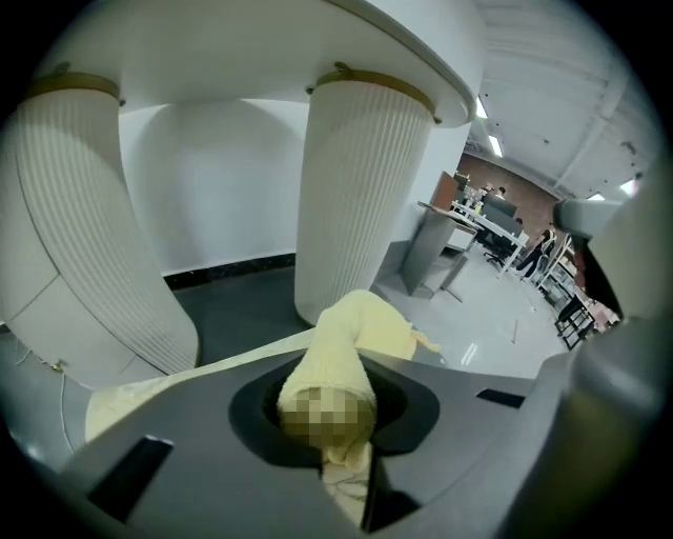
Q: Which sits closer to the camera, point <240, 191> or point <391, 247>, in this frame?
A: Point <240, 191>.
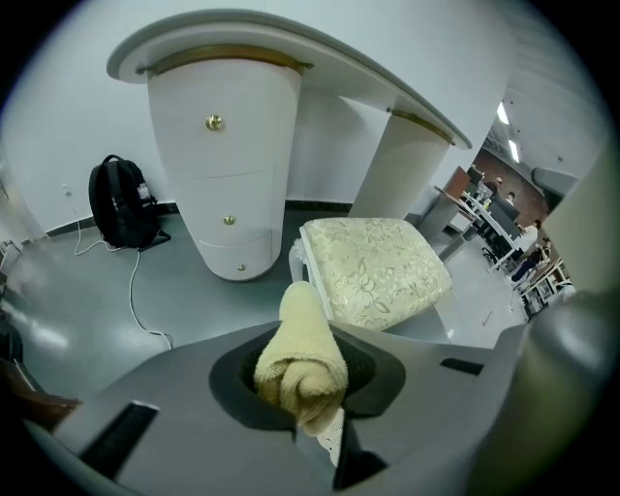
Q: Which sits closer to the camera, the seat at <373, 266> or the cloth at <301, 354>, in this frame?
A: The cloth.
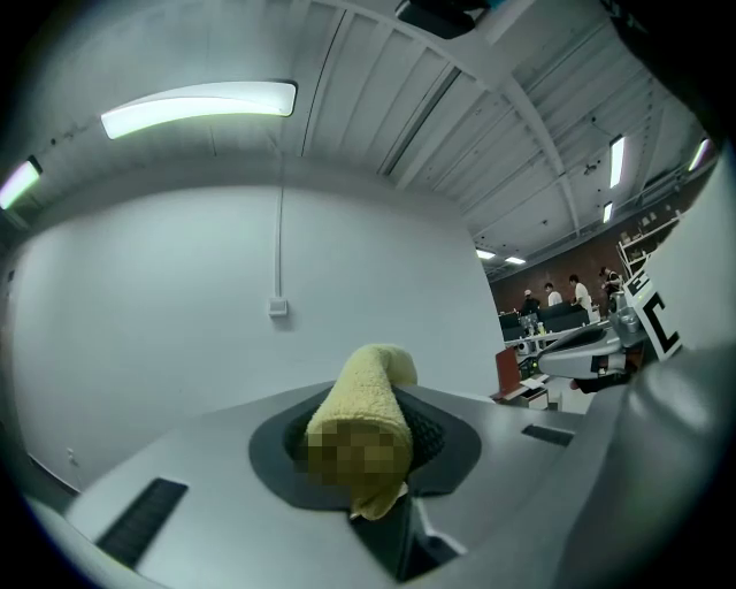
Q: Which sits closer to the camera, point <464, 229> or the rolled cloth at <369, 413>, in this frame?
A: The rolled cloth at <369, 413>.
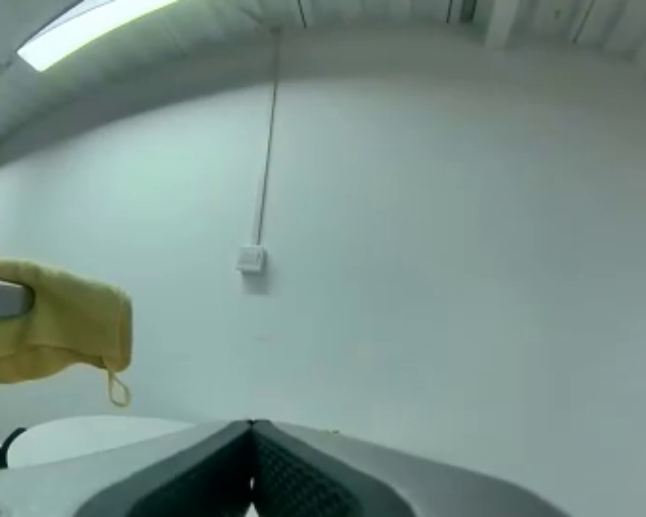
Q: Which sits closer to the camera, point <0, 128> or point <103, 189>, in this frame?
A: Point <103, 189>.
